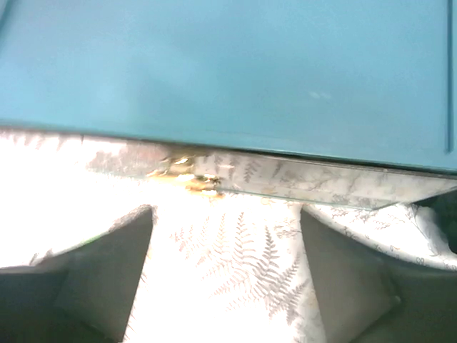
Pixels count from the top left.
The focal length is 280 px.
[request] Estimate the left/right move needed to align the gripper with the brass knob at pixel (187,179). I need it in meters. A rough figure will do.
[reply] The left/right gap between the gripper fingers and the brass knob at pixel (187,179) measures 0.03 metres left.
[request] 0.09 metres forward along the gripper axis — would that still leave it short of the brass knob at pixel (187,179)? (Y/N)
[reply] N
